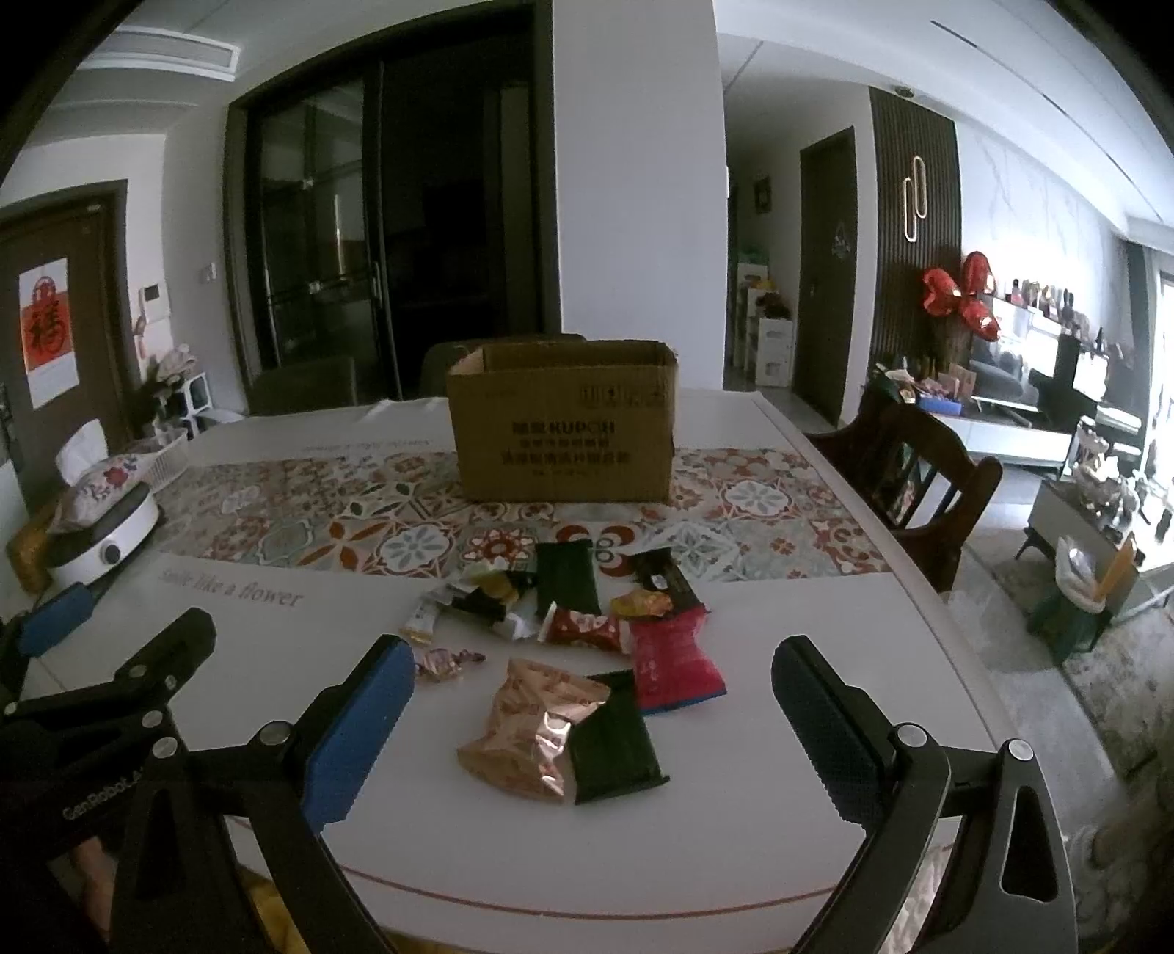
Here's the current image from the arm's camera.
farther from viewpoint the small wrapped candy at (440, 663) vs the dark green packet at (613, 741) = small wrapped candy
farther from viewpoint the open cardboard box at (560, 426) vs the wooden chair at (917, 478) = wooden chair
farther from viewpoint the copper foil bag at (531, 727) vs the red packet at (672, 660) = red packet
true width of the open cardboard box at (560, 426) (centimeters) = 22.5
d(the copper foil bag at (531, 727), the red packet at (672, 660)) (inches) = 4.0
